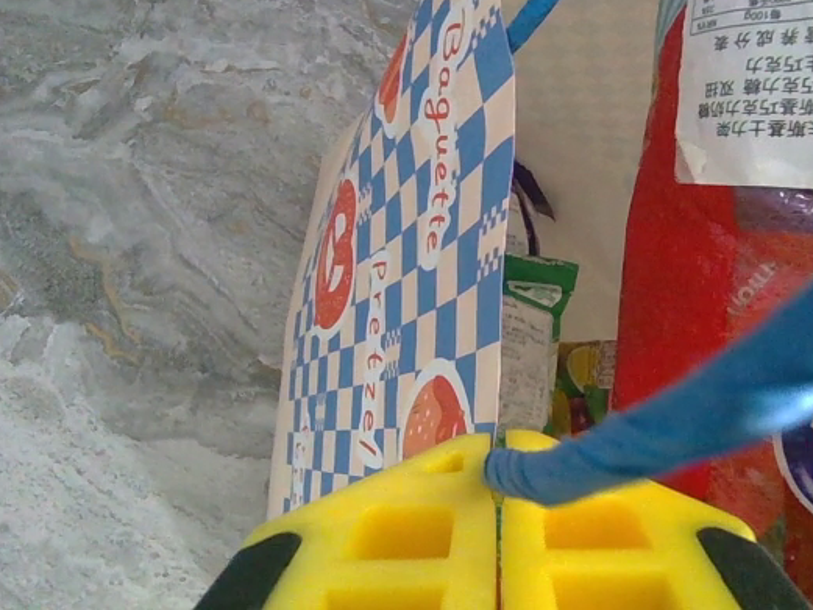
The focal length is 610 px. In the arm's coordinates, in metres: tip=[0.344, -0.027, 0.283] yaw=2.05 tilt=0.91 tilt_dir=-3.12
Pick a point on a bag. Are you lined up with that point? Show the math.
Bag: at (392, 353)
Where the gripper would land if it went straight down: (235, 458)
Offset right in the image ~ 0.003 m
Offset up in the image ~ 0.025 m
Image right, in the arm's axes = (cos(yaw), sin(yaw)) = (cos(2.05), sin(2.05)) = (-0.461, 0.887)
Image up, in the arm's axes = (-sin(yaw), cos(yaw)) = (-0.887, -0.461)
Move = offset right * image right + offset up * image up = 0.003 * (-0.461, 0.887) + 0.025 * (-0.887, -0.461) = (-0.024, -0.009) m
New position = tip + move = (0.344, -0.027) + (-0.024, -0.009) = (0.320, -0.036) m
Distance to move = sqrt((-0.024)**2 + (-0.009)**2) = 0.026 m
Lined up (within 0.02 m)? 0.026 >= 0.02, so no
